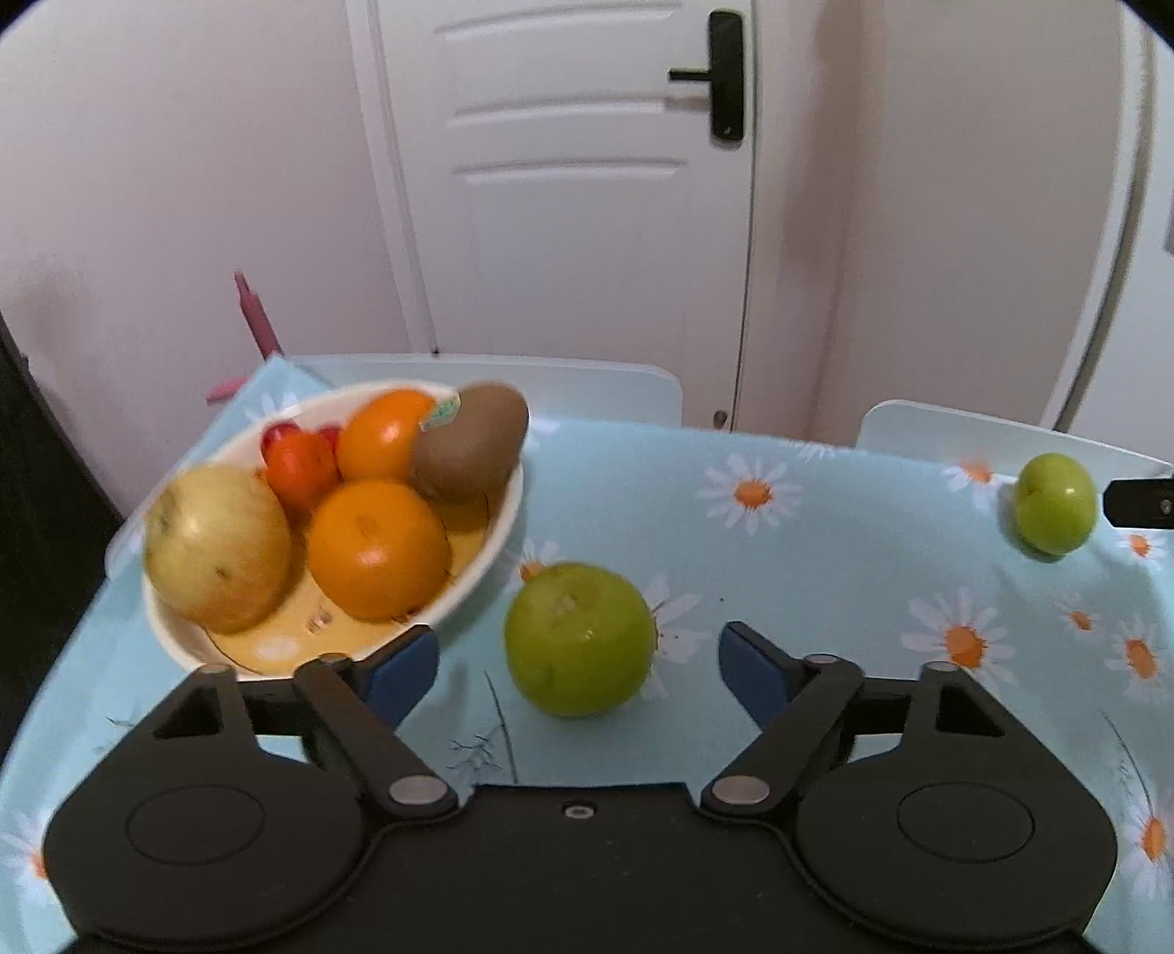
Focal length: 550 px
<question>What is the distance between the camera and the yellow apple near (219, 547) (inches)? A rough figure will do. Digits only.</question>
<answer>7</answer>
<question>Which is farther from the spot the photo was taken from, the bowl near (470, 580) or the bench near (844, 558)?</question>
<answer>bench</answer>
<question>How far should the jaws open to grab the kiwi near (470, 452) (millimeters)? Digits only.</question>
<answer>42</answer>
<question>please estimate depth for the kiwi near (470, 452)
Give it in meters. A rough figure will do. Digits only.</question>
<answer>0.21</answer>
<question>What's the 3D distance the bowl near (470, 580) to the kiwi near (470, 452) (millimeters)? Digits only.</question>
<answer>52</answer>
